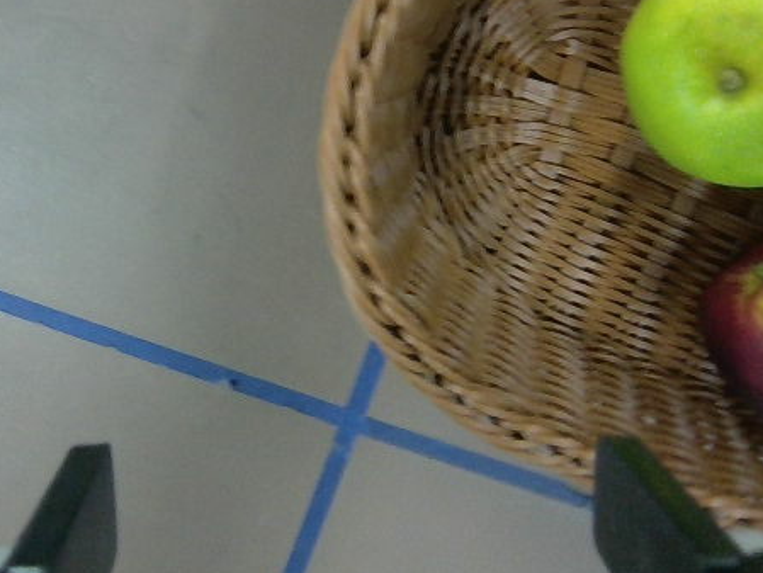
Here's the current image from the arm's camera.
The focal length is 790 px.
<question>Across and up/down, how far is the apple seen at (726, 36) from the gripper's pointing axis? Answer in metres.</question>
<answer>0.122 to the right, 0.089 up</answer>
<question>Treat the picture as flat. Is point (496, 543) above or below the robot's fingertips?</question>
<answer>below</answer>
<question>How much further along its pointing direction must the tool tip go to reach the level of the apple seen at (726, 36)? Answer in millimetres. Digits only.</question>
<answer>93</answer>
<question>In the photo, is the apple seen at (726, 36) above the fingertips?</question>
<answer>yes</answer>
